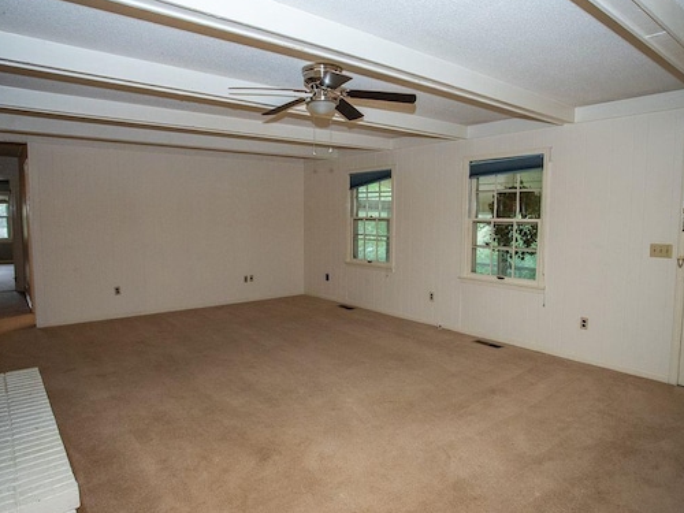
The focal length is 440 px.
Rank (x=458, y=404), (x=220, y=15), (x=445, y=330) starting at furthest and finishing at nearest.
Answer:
1. (x=445, y=330)
2. (x=458, y=404)
3. (x=220, y=15)

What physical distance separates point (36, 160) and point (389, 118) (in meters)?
4.44

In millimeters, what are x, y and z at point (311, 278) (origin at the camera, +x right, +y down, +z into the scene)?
(-546, 385, 7716)

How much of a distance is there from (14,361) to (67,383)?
1040 mm

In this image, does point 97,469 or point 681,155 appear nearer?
point 97,469

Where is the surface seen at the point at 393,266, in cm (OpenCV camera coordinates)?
(72, 13, 614)

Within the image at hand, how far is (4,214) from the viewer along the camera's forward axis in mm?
12467

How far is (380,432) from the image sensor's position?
9.55 feet

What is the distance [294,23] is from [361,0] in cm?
35

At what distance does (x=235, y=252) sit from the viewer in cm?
708

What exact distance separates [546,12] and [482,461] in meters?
2.45

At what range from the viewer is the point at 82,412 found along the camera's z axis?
3188mm

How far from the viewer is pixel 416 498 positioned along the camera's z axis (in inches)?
88.7

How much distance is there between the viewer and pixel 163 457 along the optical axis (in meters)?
2.62

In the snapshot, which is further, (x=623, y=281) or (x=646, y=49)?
(x=623, y=281)

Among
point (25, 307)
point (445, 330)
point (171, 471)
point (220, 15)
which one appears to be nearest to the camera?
point (220, 15)

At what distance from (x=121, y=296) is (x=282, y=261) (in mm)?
2596

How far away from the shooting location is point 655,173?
374cm

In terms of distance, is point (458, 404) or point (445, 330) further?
point (445, 330)

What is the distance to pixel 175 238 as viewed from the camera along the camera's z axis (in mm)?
6496

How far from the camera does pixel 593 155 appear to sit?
4106mm

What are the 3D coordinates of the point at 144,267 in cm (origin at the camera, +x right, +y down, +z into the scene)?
(-285, 16, 627)

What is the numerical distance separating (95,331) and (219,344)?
174 cm
